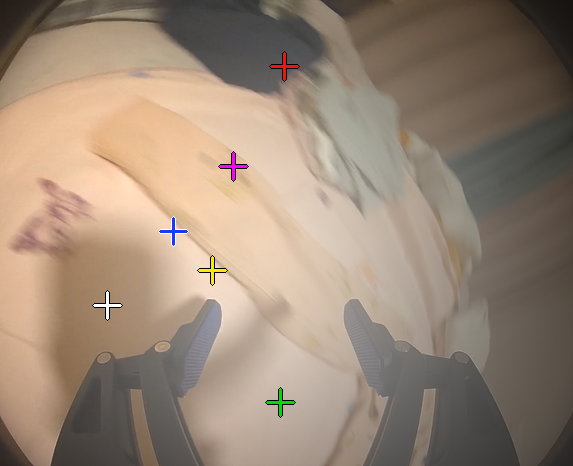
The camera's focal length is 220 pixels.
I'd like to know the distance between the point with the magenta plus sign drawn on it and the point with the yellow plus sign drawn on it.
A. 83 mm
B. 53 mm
A.
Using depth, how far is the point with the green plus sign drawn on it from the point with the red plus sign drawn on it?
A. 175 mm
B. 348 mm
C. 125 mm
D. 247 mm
B.
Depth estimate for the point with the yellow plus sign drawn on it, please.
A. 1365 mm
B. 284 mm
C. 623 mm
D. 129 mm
D.
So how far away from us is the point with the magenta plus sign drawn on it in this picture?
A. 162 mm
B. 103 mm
A.
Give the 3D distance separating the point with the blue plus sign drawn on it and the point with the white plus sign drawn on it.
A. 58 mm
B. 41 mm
A.
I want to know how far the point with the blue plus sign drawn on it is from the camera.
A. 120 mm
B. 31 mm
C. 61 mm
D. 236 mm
A.
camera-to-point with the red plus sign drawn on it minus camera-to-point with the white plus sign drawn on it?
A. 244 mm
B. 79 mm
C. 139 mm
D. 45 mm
C.
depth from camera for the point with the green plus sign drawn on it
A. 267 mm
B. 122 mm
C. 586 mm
B.
